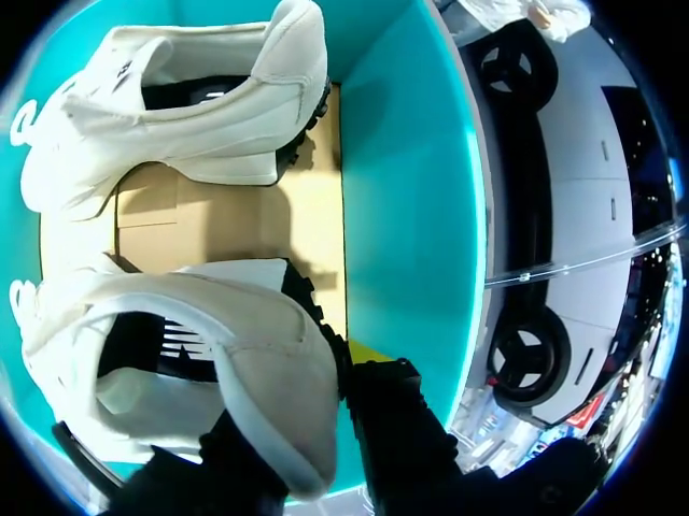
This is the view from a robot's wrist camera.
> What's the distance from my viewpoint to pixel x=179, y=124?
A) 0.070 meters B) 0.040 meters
A
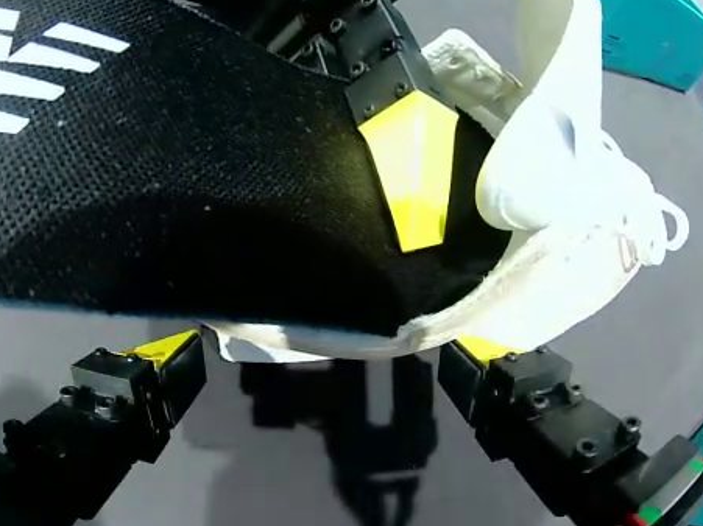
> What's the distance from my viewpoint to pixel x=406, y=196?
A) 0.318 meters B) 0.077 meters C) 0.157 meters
B
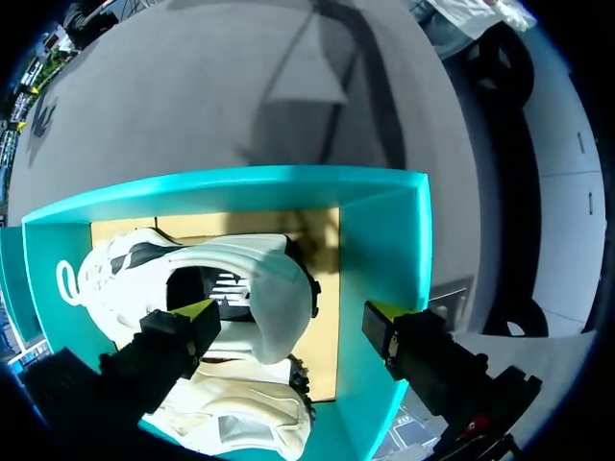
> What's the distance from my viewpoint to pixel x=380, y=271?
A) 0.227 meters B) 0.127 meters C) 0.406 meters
B
